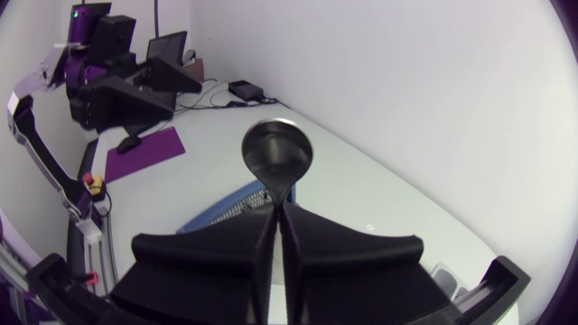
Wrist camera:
Between the spot at pixel (410, 77) and the spot at pixel (327, 51), the lens is nearest to the spot at pixel (410, 77).
Between the spot at pixel (190, 96) and the spot at pixel (420, 227), the lens is nearest to the spot at pixel (420, 227).
Between the spot at pixel (211, 179) and the spot at pixel (326, 60), the lens is nearest to the spot at pixel (211, 179).
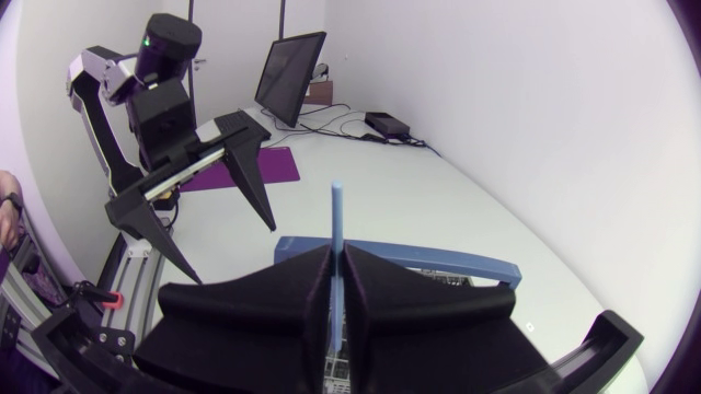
Between the spot at pixel (215, 130) and the spot at pixel (287, 186), the lens is nearest to the spot at pixel (287, 186).
Between the spot at pixel (273, 70) and the spot at pixel (535, 71), the lens is nearest to the spot at pixel (535, 71).
Between the spot at pixel (317, 167) and the spot at pixel (263, 244), the lens is nearest to the spot at pixel (263, 244).
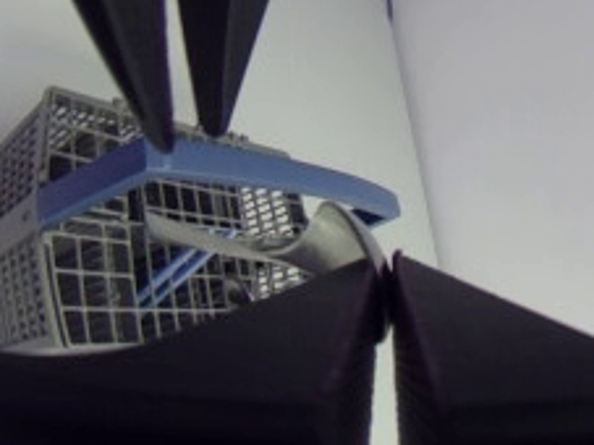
Between the spot at pixel (488, 320) and the spot at pixel (495, 239), the lens is nearest to the spot at pixel (488, 320).
Between the spot at pixel (516, 328) and the spot at pixel (346, 74), the lens is nearest to the spot at pixel (516, 328).
Between the spot at pixel (249, 328) and the spot at pixel (218, 202), the lens is nearest to the spot at pixel (249, 328).
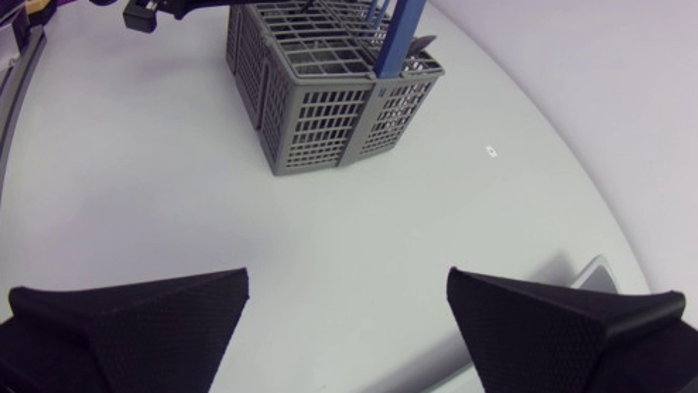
Between the spot at pixel (587, 48) and the spot at pixel (195, 301), the lens is nearest to the spot at pixel (195, 301).
Between the spot at pixel (537, 20) and the spot at pixel (598, 9), the lens is nearest to the spot at pixel (598, 9).
Between the spot at pixel (495, 77) and the spot at pixel (489, 267), the lens is nearest to the spot at pixel (489, 267).
